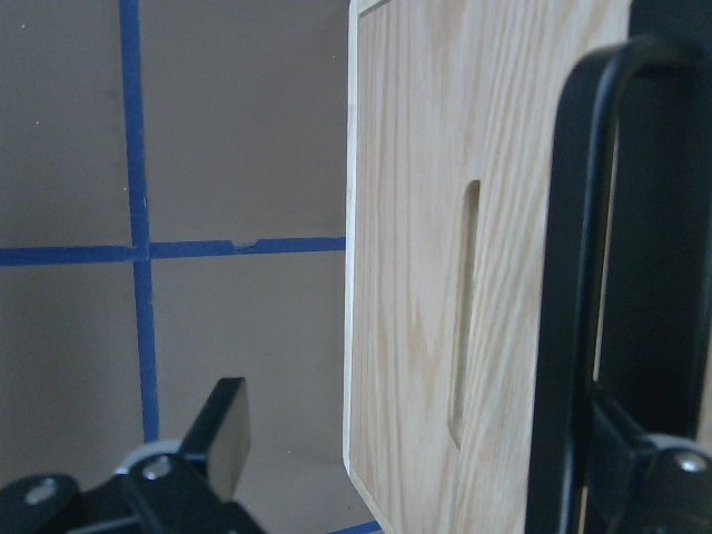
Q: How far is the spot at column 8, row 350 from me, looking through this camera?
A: ~299mm
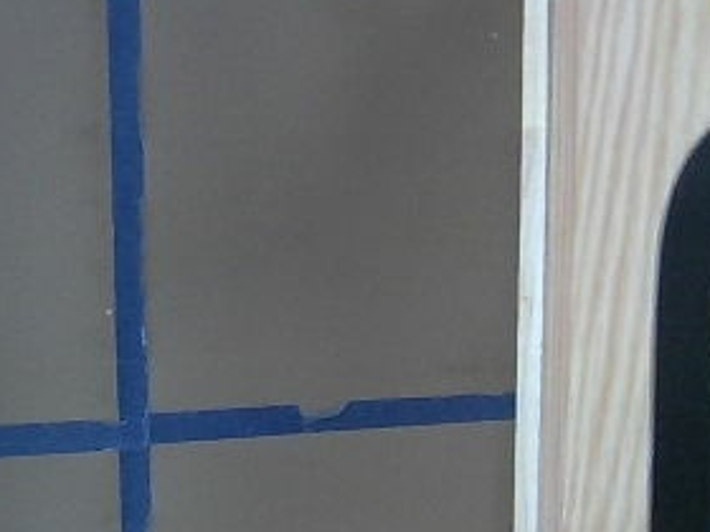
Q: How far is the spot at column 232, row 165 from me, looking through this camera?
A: ~364mm
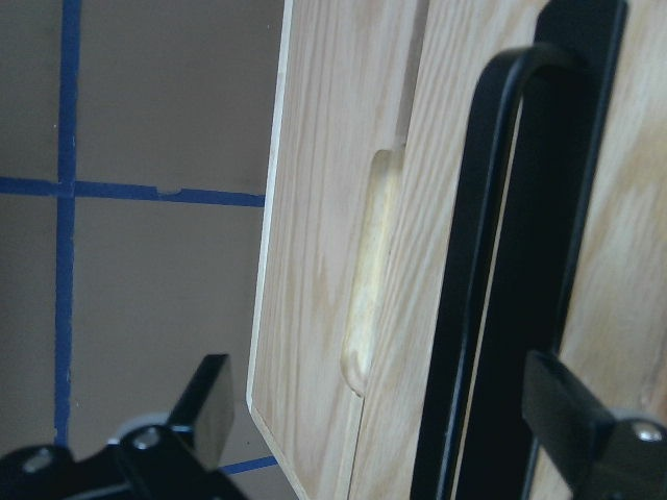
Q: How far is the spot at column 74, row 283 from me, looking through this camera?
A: ~324mm
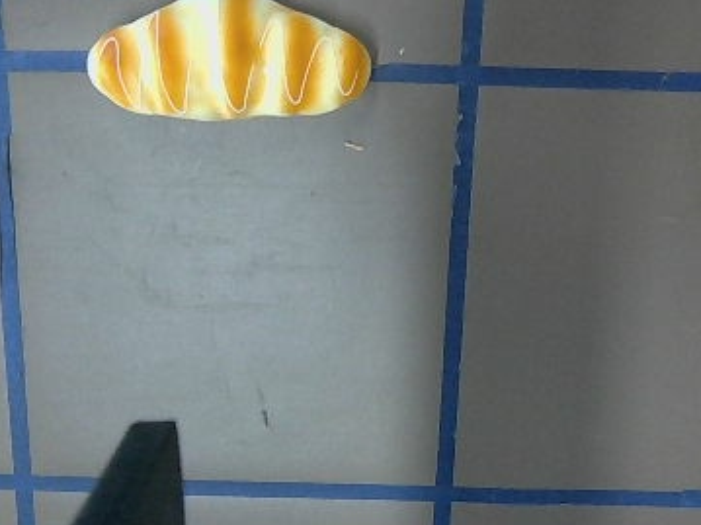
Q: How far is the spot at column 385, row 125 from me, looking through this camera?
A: ~466mm
